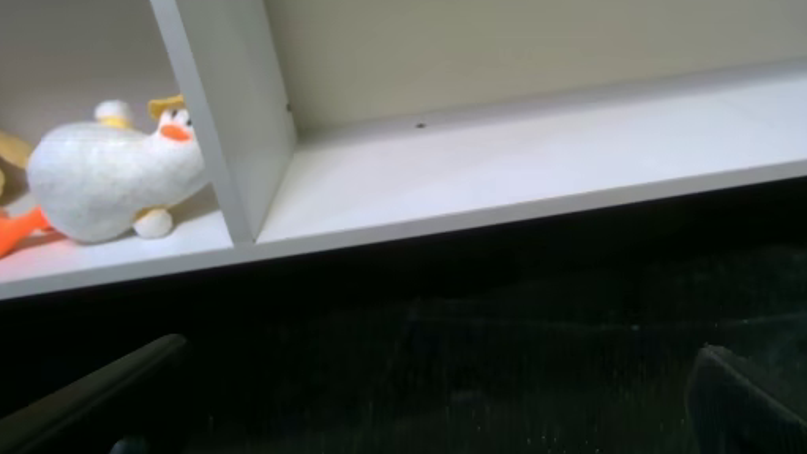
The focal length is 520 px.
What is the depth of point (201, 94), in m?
0.261
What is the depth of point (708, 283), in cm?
36.7
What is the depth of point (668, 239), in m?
0.417
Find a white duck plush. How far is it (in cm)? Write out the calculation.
Pixel: (106, 177)
Edges: (68, 123), (86, 242)
Apparent size = √((86 - 68)² + (242 - 123)²) = 120 px
Real size ≈ 7.2 cm
Distance = focal length · real size / apparent size = 520 · 7.2 / 120 = 31.2 cm
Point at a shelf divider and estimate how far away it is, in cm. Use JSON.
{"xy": [210, 59], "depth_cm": 27.5}
